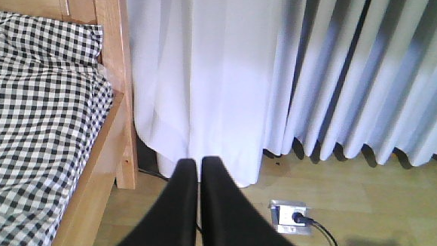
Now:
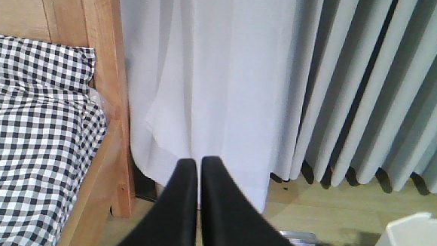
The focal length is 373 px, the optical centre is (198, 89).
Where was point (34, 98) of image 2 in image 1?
[49, 68]
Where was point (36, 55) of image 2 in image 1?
[50, 31]
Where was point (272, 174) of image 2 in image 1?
[265, 150]
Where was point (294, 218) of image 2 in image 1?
[285, 189]
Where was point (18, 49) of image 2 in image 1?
[34, 26]
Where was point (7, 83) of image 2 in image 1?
[25, 56]
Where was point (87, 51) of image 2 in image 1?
[96, 28]
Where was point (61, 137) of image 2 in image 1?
[75, 101]
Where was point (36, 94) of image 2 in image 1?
[50, 66]
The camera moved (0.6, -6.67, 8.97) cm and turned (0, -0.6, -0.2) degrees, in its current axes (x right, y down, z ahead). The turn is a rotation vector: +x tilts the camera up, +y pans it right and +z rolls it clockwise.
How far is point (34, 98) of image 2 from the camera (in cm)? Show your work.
Match in image 1: (49, 68)
Lens distortion: small
Without the rotation = (49, 68) rotated by (0, 0.6, 0.2) degrees = (54, 68)
Disparity in y = 68 - 98 = -30 px
Pixels from centre = 68 - 89 = -21 px
Depth = (focal length * move down - pixels from centre * move ahead) / disparity = (373 * (-6.67) - (-21) * 8.97) / (-30) = (-2487.91 - (-188.37)) / (-30) = -2299.54 / (-30) = 76.7 cm
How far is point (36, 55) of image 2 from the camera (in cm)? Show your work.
Match in image 1: (50, 31)
Lens distortion: small
Without the rotation = (50, 31) rotated by (0, 0.6, 0.2) degrees = (55, 31)
Disparity in y = 31 - 55 = -24 px
Pixels from centre = 31 - 89 = -58 px
Depth = (focal length * move down - pixels from centre * move ahead) / disparity = (373 * (-6.67) - (-58) * 8.97) / (-24) = (-2487.91 - (-520.26)) / (-24) = -1967.65 / (-24) = 82.0 cm
